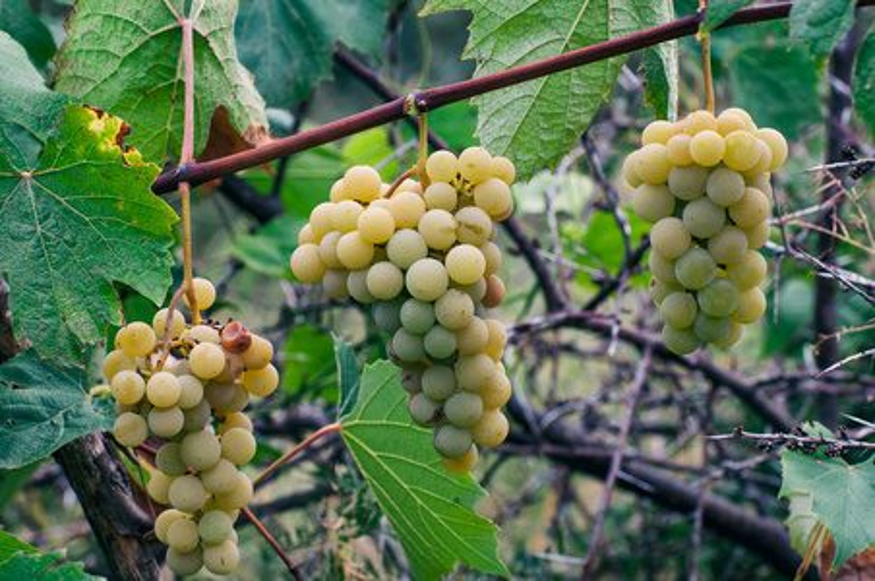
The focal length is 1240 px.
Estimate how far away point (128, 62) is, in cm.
63.4
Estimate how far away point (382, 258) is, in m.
0.514
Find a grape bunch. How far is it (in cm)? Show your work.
Pixel: (424, 287)
Opposite edges: (374, 171), (475, 461)
Size in pixels = √((475 − 374)² + (461 − 171)²) = 307 px
True size ≈ 12.5 cm
Distance = focal length × true size / size in pixels = 1240 × 12.5 / 307 = 50.5 cm
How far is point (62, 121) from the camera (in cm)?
54.7
